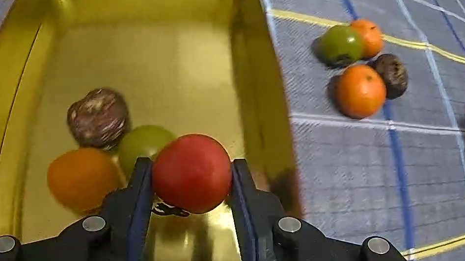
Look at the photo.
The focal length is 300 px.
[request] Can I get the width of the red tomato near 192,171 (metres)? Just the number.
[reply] 0.028
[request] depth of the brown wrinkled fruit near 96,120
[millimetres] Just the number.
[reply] 166
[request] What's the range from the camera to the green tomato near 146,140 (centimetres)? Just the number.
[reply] 15.2
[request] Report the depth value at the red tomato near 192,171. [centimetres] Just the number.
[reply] 9.9
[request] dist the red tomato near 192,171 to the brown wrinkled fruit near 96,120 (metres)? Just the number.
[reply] 0.086
